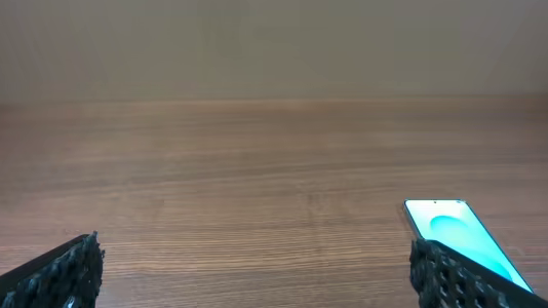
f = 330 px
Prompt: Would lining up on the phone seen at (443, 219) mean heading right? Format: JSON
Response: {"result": true}

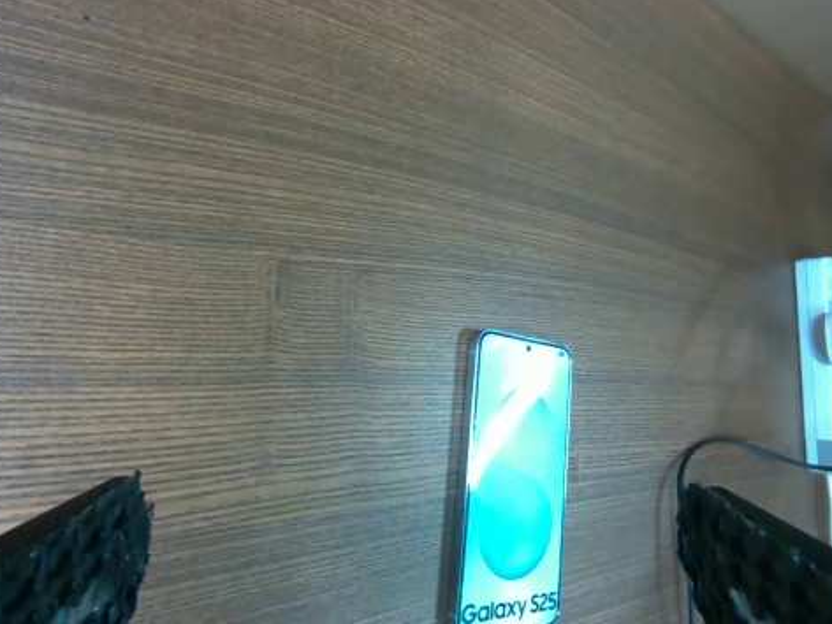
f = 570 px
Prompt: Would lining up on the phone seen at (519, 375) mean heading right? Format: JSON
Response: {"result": true}

